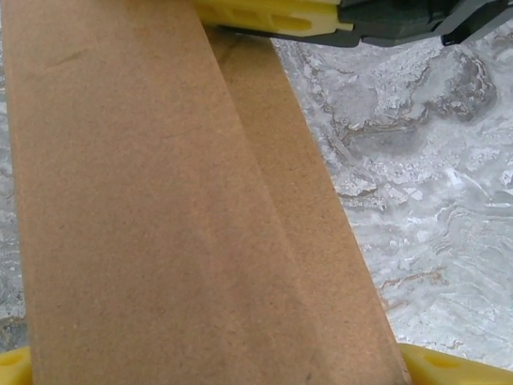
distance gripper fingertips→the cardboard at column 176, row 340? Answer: 3.3 centimeters
